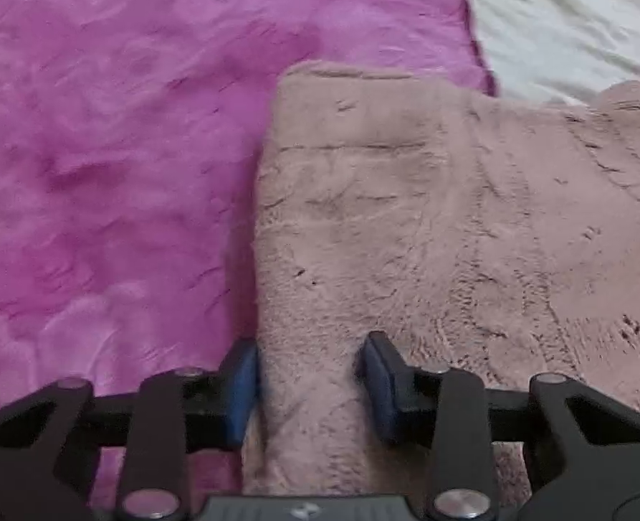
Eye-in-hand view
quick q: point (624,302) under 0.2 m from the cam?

Yep

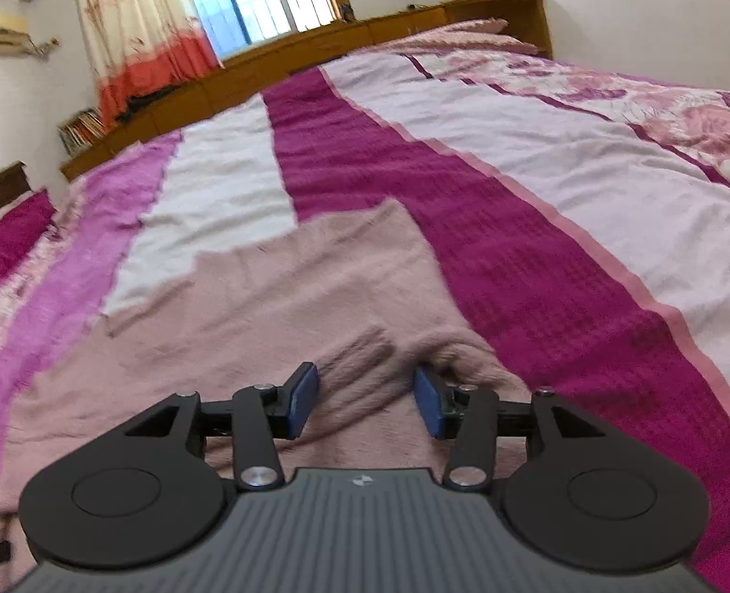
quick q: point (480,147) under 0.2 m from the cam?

Nope

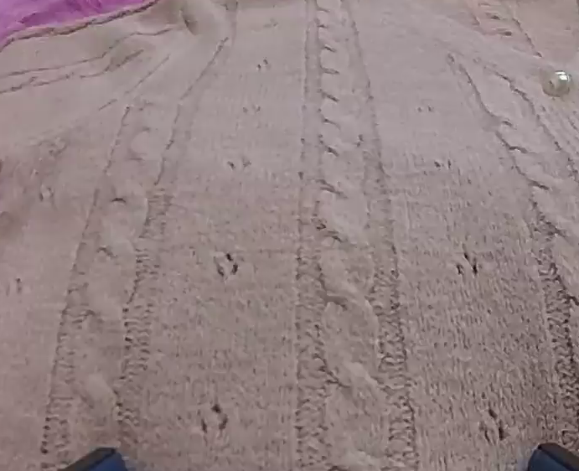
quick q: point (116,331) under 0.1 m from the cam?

Nope

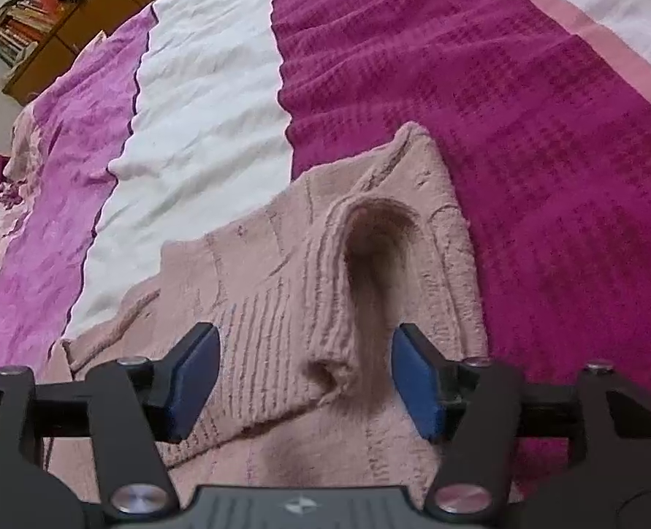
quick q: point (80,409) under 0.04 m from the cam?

Nope

